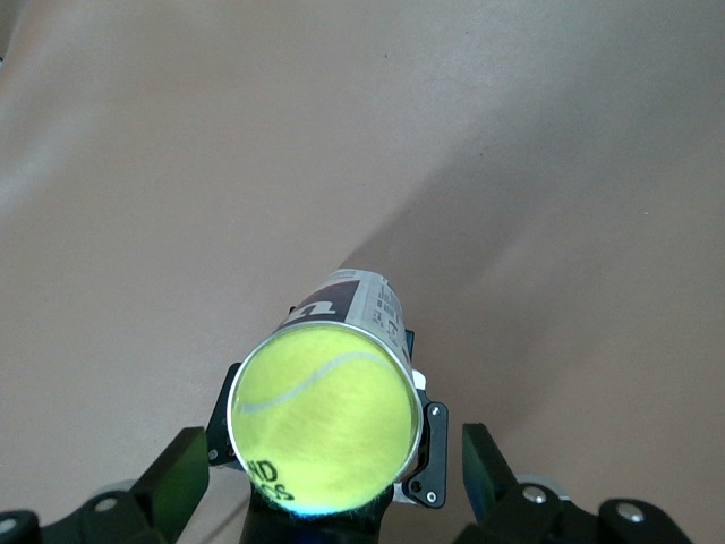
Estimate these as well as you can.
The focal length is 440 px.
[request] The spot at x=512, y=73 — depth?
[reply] 346 mm
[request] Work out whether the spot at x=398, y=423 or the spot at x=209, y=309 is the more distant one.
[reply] the spot at x=209, y=309
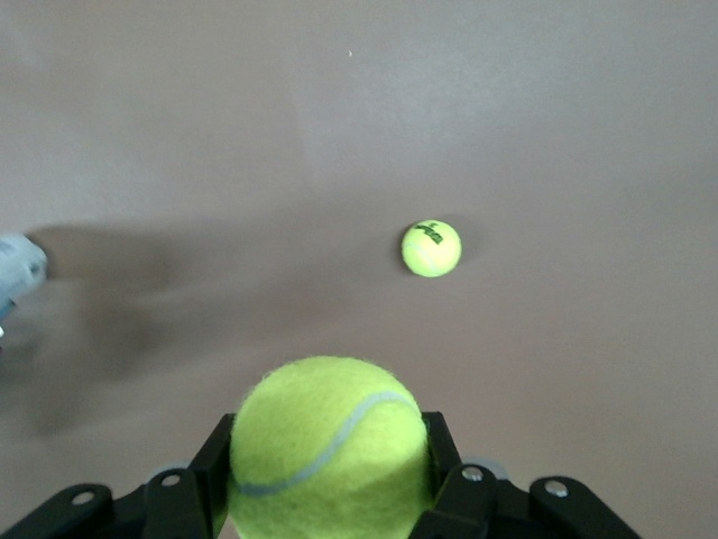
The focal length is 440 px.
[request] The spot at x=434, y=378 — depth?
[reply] 601 mm
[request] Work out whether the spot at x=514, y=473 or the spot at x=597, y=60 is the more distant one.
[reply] the spot at x=514, y=473
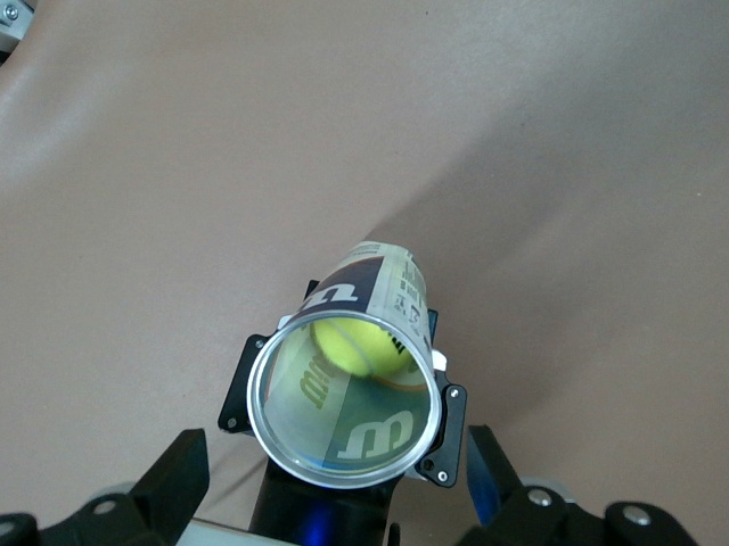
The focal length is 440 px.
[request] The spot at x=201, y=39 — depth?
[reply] 345 mm
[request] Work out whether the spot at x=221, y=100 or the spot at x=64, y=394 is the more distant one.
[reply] the spot at x=64, y=394
